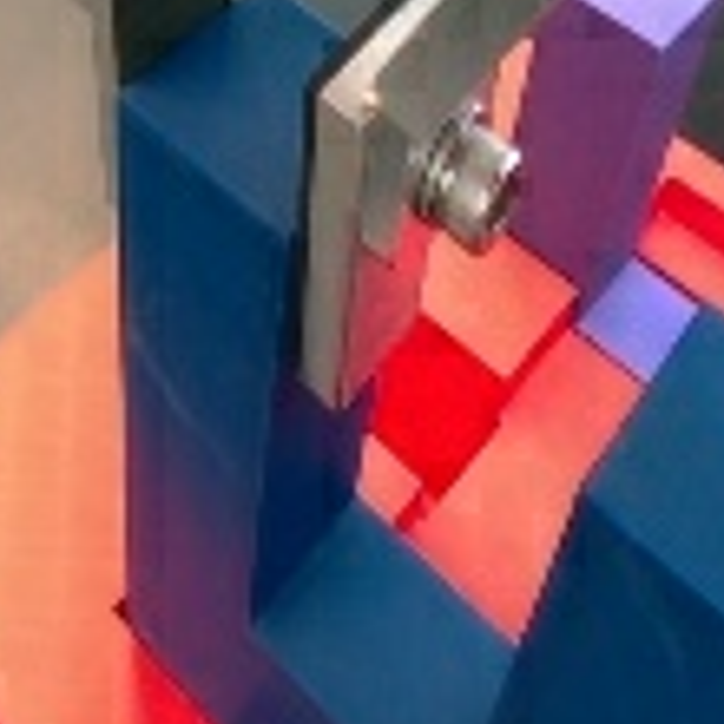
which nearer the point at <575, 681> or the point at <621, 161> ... The point at <575, 681>
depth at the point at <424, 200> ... 118mm
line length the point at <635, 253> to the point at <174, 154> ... 197mm
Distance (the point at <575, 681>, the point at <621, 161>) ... 154mm
